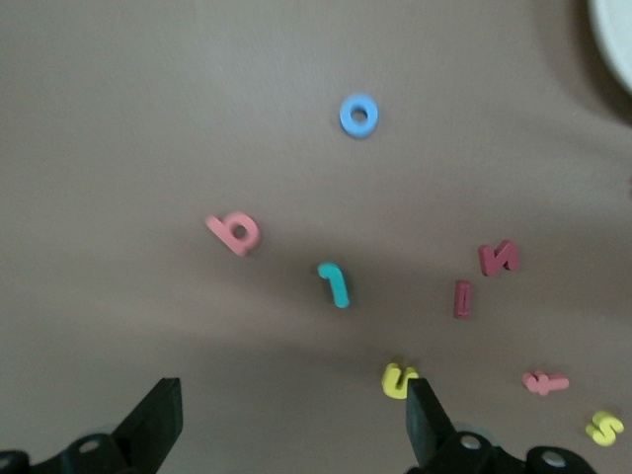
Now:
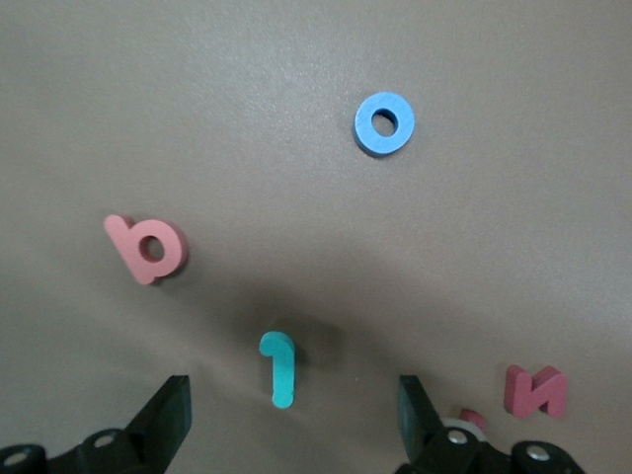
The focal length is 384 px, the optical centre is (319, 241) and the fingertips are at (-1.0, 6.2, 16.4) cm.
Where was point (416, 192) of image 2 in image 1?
[390, 152]
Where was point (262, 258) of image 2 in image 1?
[305, 220]
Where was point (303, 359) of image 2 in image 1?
[347, 275]
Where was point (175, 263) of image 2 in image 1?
[255, 238]
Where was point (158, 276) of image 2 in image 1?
[247, 249]
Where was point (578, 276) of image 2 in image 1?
[508, 177]
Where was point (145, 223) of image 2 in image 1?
[230, 216]
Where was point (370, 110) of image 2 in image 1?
[348, 110]
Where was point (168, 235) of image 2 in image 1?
[246, 220]
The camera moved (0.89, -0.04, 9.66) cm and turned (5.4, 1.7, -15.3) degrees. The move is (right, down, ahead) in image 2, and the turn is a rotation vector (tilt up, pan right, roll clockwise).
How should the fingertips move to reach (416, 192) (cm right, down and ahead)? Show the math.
Same point in image 1: (390, 152)
Lens distortion: small
Without the rotation = (390, 152) rotated by (-5.4, -1.7, 15.3) degrees = (393, 209)
Disparity in x = 393 − 416 = -23 px
Pixels from centre = 393 − 319 = 74 px
Depth = (focal length × move right − pixels from centre × move ahead) / disparity = (384 × 0.89 − 74 × 9.66) / (-23) = (341.76 − 714.84) / (-23) = -373.08 / (-23) = 16.2 cm
Right of the camera = (x − centre x) × depth / focal length = (416 − 319) × 16.2 / 384 = 4.1 cm
Down from the camera = (y − centre y) × depth / focal length = (192 − 241) × 16.2 / 384 = -2.1 cm
Offset = (right, down, depth) − fingertips = (4.1, -2.1, 16.2) − (-1.0, 6.2, 16.4) = (5.1, -8.3, -0.2) cm
Between the fingers? no
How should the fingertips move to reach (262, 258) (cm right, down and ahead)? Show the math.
Same point in image 1: (305, 220)
Lens distortion: small
Without the rotation = (305, 220) rotated by (-5.4, -1.7, 15.3) degrees = (295, 251)
Disparity in x = 295 − 262 = 33 px
Pixels from centre = 295 − 319 = -24 px
Depth = (focal length × move right − pixels from centre × move ahead) / disparity = (384 × 0.89 − (-24) × 9.66) / 33 = (341.76 − (-231.84)) / 33 = 573.6 / 33 = 17.4 cm
Right of the camera = (x − centre x) × depth / focal length = (262 − 319) × 17.4 / 384 = -2.6 cm
Down from the camera = (y − centre y) × depth / focal length = (258 − 241) × 17.4 / 384 = 0.8 cm
Offset = (right, down, depth) − fingertips = (-2.6, 0.8, 17.4) − (-1.0, 6.2, 16.4) = (-1.6, -5.4, 1.0) cm
Between the fingers? no
